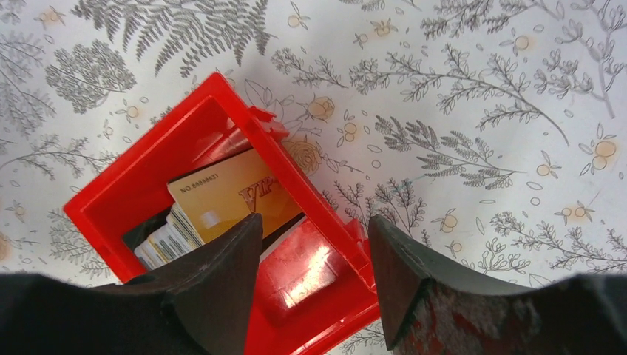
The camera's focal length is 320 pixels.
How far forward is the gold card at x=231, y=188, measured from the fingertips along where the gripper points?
3.5 centimeters.
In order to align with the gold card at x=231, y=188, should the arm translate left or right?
Left.
